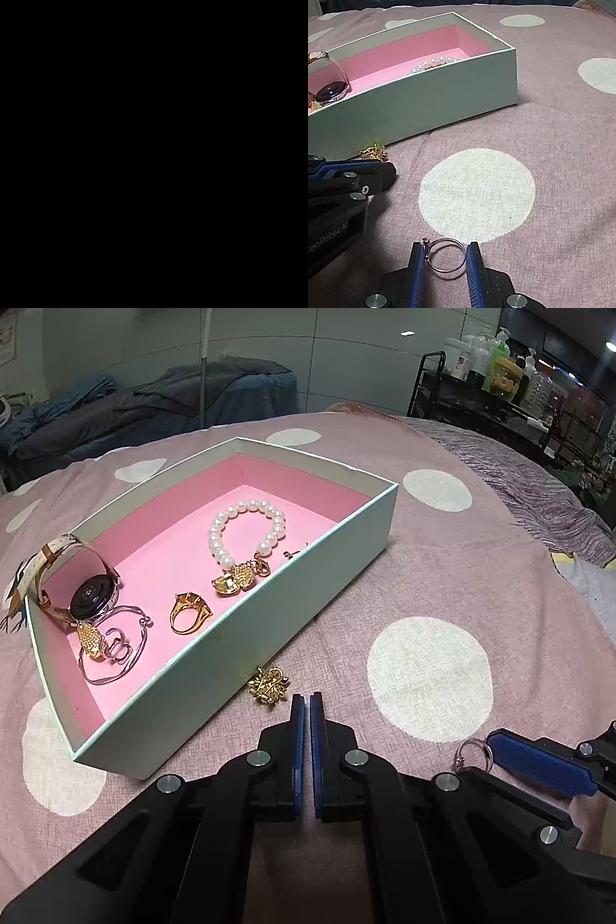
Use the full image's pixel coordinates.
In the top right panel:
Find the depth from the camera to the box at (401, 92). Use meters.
0.176
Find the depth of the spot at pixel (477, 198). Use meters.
0.152
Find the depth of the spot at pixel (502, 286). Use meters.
0.084
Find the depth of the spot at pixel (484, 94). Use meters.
0.199
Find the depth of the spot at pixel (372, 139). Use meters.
0.190
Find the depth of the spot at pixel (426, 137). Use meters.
0.202
